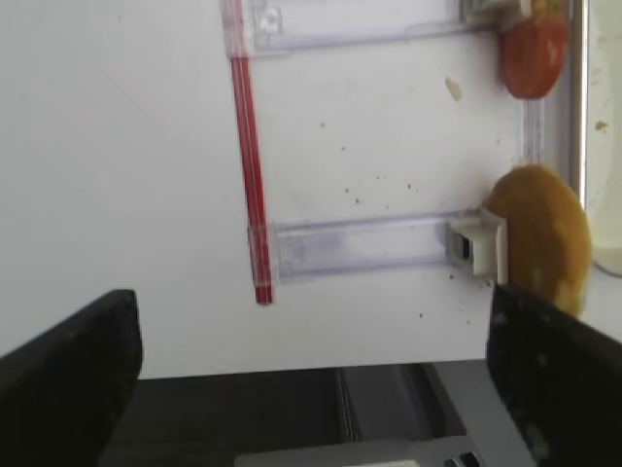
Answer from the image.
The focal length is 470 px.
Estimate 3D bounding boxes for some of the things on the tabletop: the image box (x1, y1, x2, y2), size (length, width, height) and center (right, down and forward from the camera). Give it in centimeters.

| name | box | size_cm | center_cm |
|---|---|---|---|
| red tomato | [500, 18, 570, 99] | [3.5, 1.6, 5.6] | [10.9, -8.7, 24.3] |

